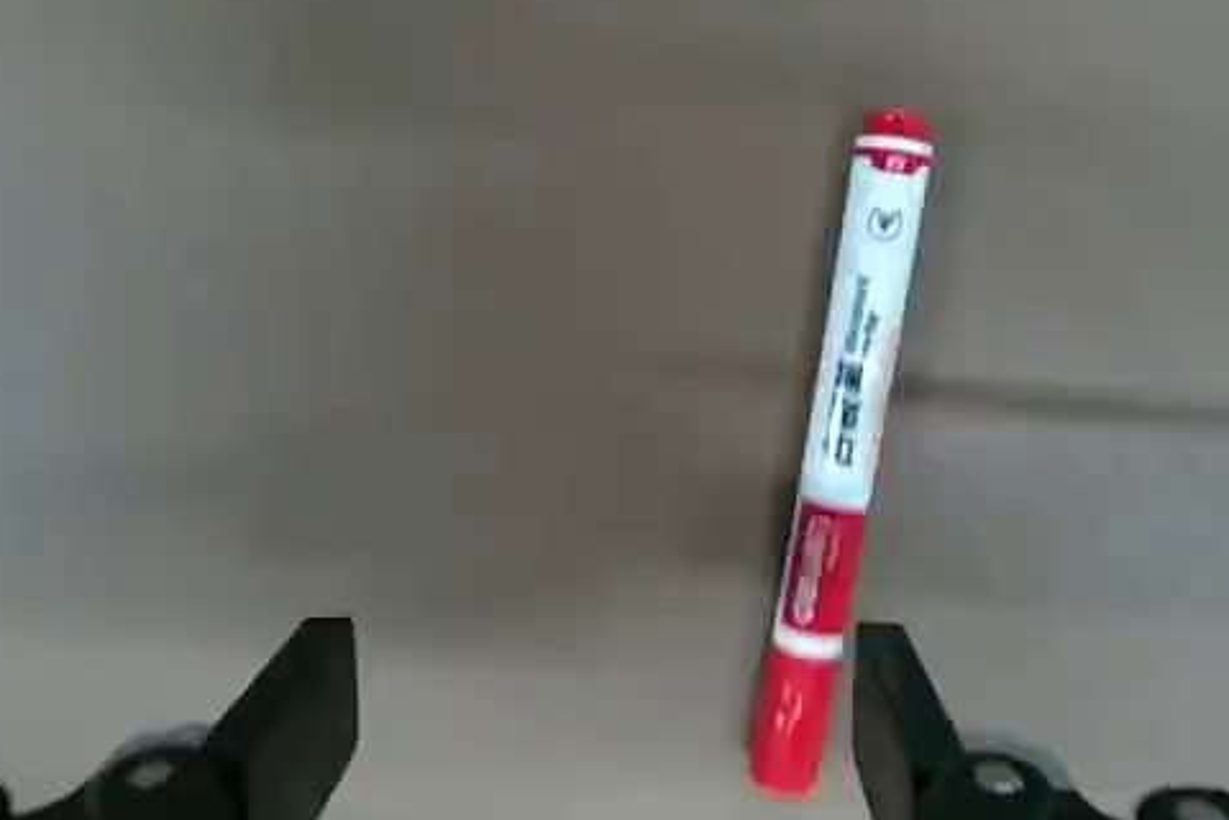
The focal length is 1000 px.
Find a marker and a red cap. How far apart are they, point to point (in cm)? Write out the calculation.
Marker: pixel (894, 155), depth: about 19.1 cm
Red cap: pixel (797, 693), depth: about 20.3 cm
Offset in the image plane: about 10.9 cm
Depth offset = 20.3 - 19.1 = 1.2 cm
Distance = sqrt(offset in the image plane^2 + depth offset^2) = sqrt(10.9^2 + 1.2^2) = 11.0 cm
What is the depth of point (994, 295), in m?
0.21
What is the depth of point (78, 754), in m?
0.22
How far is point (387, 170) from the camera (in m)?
0.21
